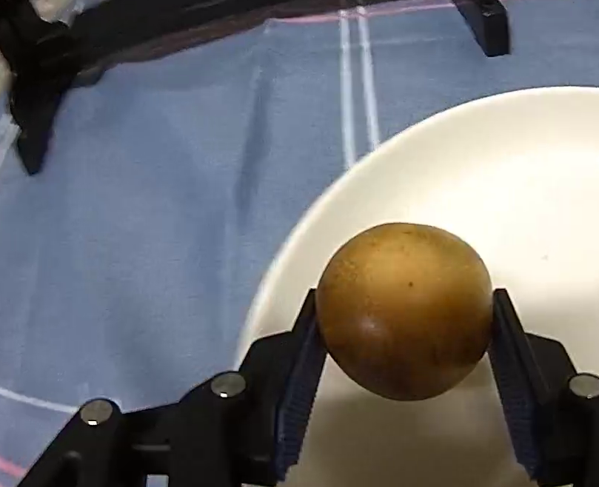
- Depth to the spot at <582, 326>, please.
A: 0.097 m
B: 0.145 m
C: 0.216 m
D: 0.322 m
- B
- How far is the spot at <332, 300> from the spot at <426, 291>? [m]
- 0.022 m.
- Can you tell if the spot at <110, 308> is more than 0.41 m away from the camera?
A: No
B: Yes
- A
